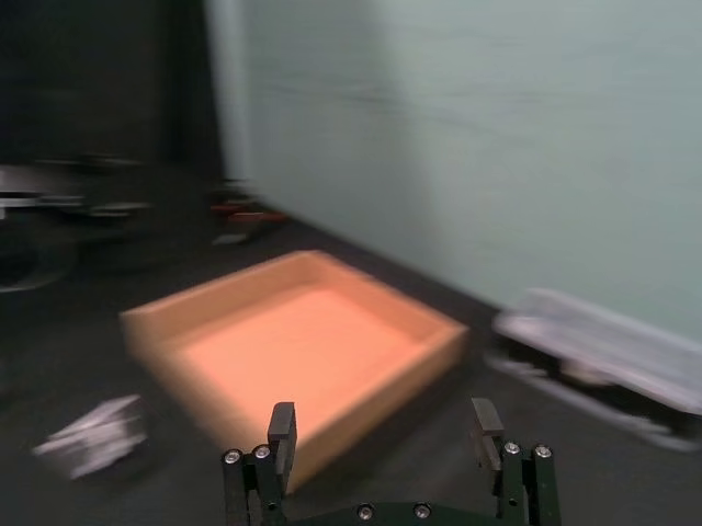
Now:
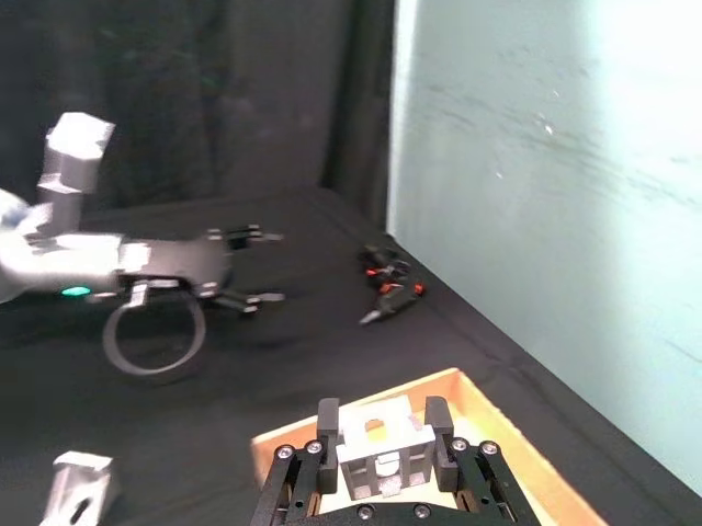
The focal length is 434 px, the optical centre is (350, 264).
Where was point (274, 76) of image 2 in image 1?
[95, 54]
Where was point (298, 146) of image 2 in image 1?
[134, 127]
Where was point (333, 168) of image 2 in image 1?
[175, 149]
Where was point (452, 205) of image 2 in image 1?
[295, 172]
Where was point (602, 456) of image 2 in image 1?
[432, 297]
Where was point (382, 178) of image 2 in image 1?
[226, 158]
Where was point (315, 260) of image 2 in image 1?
[168, 213]
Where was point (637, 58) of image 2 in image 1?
[414, 19]
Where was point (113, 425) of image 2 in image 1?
out of view
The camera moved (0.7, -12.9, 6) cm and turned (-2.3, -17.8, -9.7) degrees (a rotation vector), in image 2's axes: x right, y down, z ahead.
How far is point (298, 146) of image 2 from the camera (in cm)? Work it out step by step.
Same point in image 1: (134, 127)
Lens distortion: small
Without the rotation = (134, 127) rotated by (2.3, 17.8, 9.7) degrees = (306, 99)
Shift in y = 99 - 146 = -47 px
Pixels from centre = 99 - 264 = -165 px
Depth = (focal length * move down - pixels from centre * move ahead) / shift = (434 * (-12.9) - (-165) * 6) / (-47) = (-5598.6 - (-990)) / (-47) = -4608.6 / (-47) = 98.1 cm
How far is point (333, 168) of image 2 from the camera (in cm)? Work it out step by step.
Same point in image 1: (175, 149)
Lens distortion: small
Without the rotation = (175, 149) rotated by (2.3, 17.8, 9.7) degrees = (338, 123)
Shift in y = 123 - 168 = -45 px
Pixels from centre = 123 - 264 = -141 px
Depth = (focal length * move down - pixels from centre * move ahead) / shift = (434 * (-12.9) - (-141) * 6) / (-45) = (-5598.6 - (-846)) / (-45) = -4752.6 / (-45) = 105.6 cm
